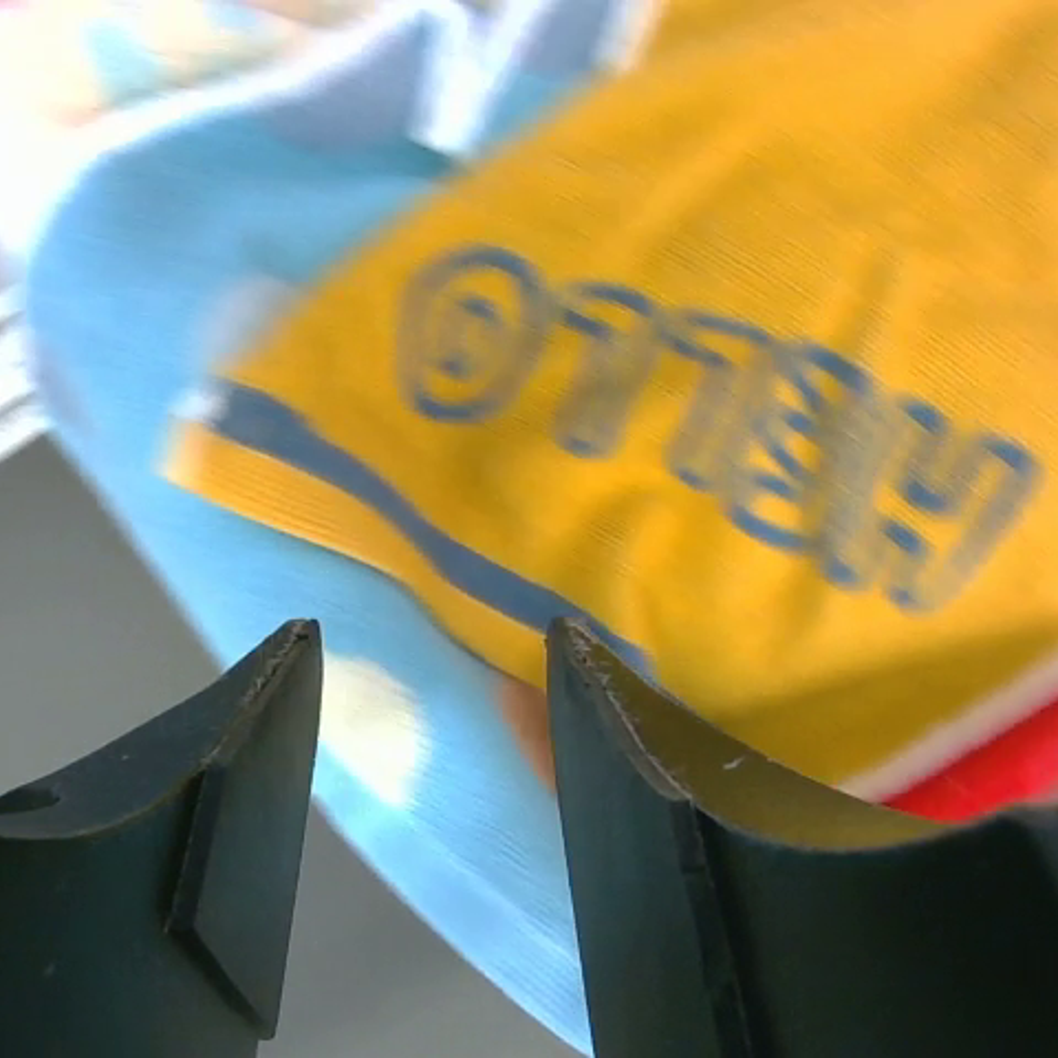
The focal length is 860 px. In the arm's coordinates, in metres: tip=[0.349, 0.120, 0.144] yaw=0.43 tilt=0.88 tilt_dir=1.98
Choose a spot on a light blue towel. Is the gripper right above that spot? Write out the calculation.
Light blue towel: pixel (230, 199)
Spot straight below the gripper: (428, 614)
Error right in the image ≈ -0.047 m
Error up in the image ≈ 0.097 m
Image right, in the arm's axes = (cos(yaw), sin(yaw)) = (cos(0.43), sin(0.43)) = (0.909, 0.417)
Image up, in the arm's axes = (-sin(yaw), cos(yaw)) = (-0.417, 0.909)
Move = error right · image right + error up · image up = -0.047 · (0.909, 0.417) + 0.097 · (-0.417, 0.909) = (-0.083, 0.069) m
Goal = tip + move = (0.349, 0.120) + (-0.083, 0.069) = (0.266, 0.189) m
Distance to move = √((-0.083)² + 0.069²) = 0.108 m
Lined up (within 0.02 m)? 0.108 ≥ 0.02, so no
